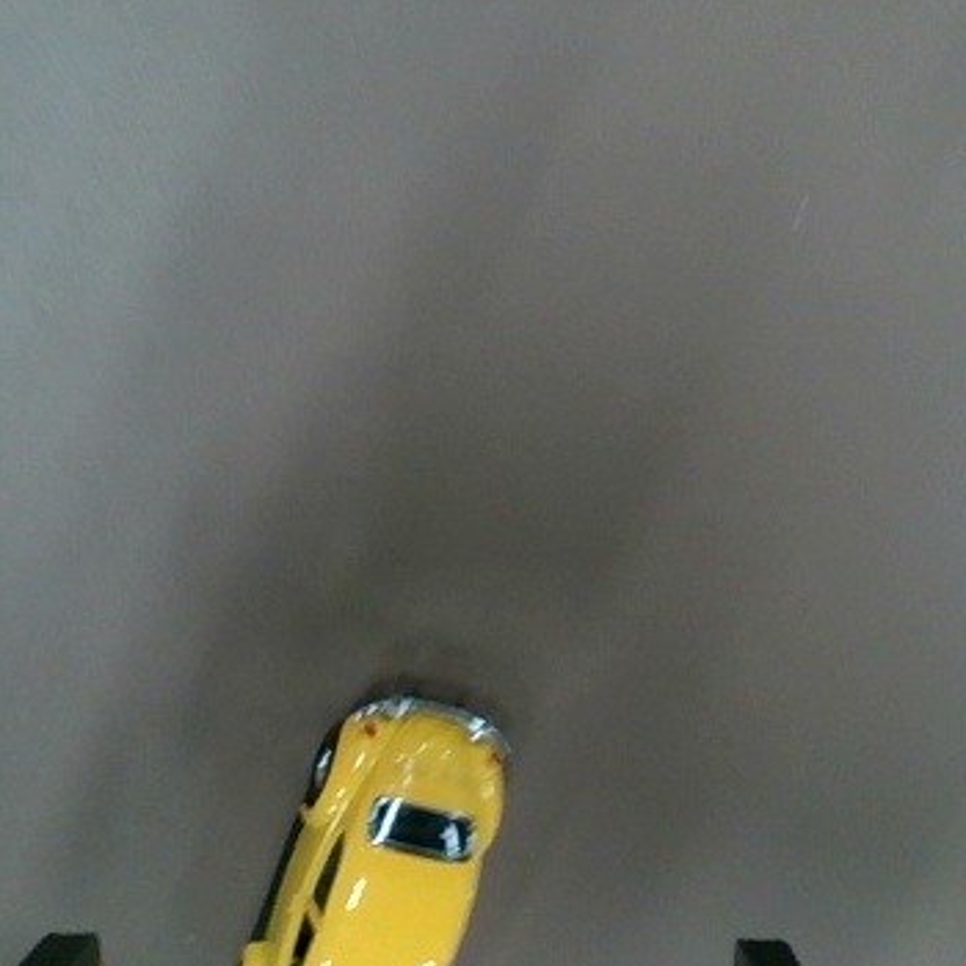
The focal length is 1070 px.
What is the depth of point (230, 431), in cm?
22.9
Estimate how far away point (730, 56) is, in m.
0.23
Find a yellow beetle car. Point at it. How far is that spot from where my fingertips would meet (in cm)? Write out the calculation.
Where the fingertips would meet: at (421, 960), depth: about 16.4 cm
Yellow beetle car: at (365, 892), depth: about 23.6 cm
Forward = object depth - fingertip depth = 23.6 - 16.4 = 7.2 cm
Right of the fingertips: about -1.7 cm
Down from the fingertips: about 1.2 cm
Straight-line distance = sqrt(forward^2 + right^2 + down^2) = sqrt(7.2^2 + (-1.7)^2 + 1.2^2) = 7.5 cm
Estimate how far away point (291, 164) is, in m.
0.22
